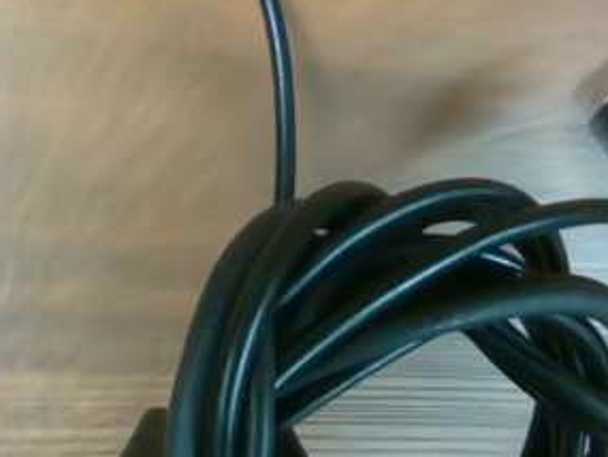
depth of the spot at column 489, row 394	19.2 cm
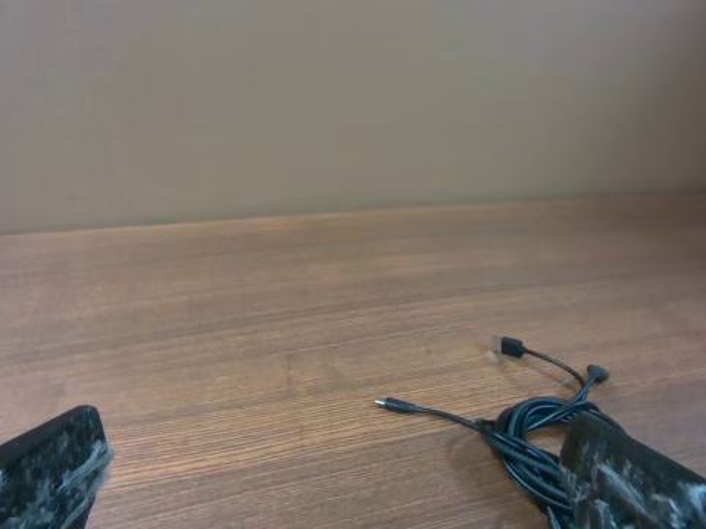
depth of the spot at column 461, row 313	45.1 cm
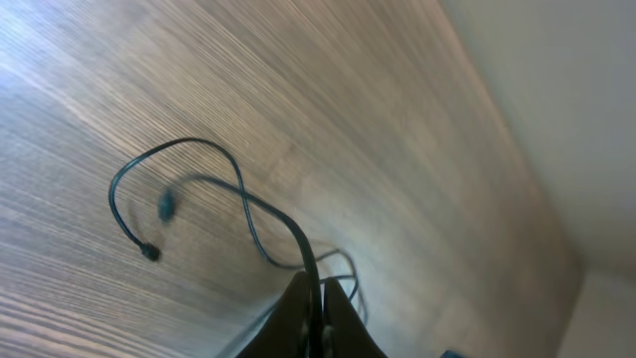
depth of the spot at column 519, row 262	63.2 cm
